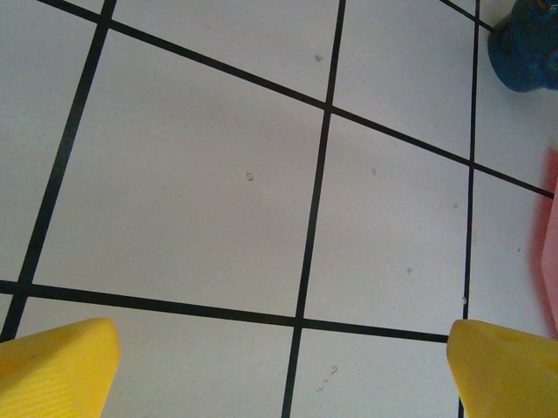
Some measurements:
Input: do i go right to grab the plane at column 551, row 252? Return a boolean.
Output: True
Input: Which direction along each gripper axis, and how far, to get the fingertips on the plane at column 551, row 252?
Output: Right: 17.6 cm / down: 5.1 cm / forward: 11.9 cm
